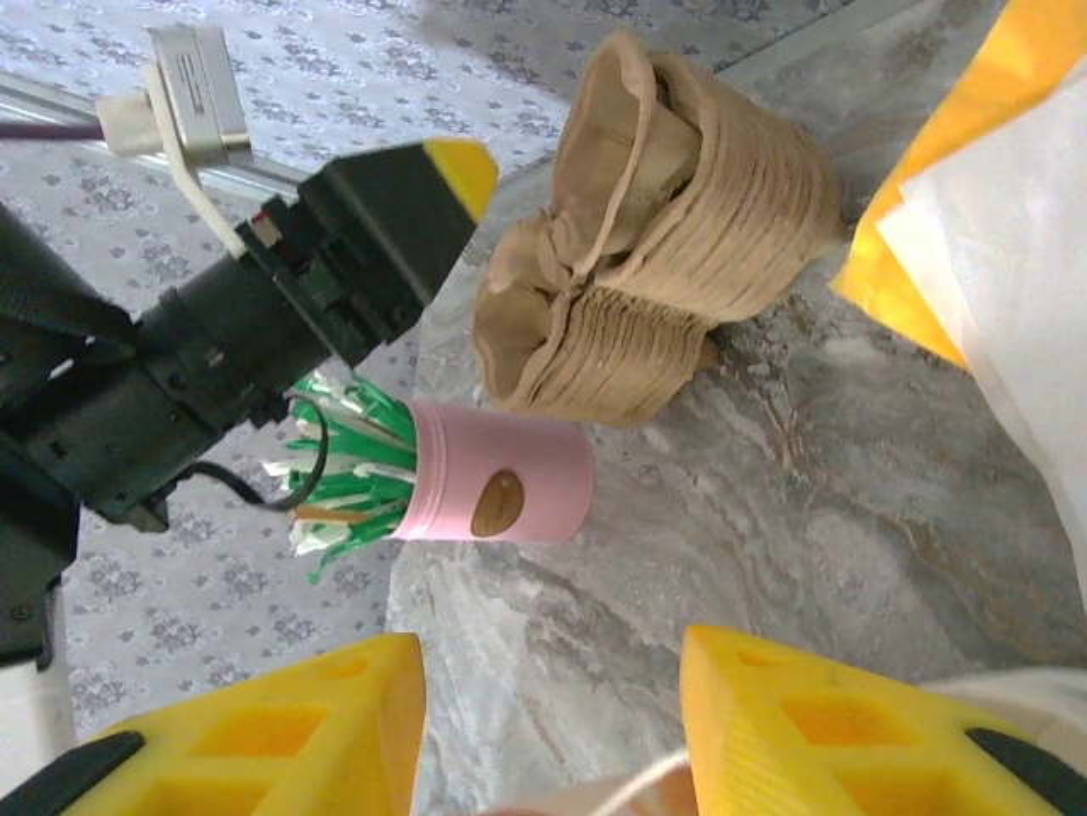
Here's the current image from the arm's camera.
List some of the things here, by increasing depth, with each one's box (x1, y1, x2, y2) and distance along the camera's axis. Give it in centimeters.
white paper sheet: [880, 61, 1087, 605]; 25.5 cm
orange envelope: [831, 0, 1087, 367]; 26.1 cm
brown fabric basket: [474, 31, 841, 425]; 30.1 cm
green white plastic straw: [265, 372, 416, 583]; 45.5 cm
pink cylindrical container: [392, 401, 594, 544]; 47.7 cm

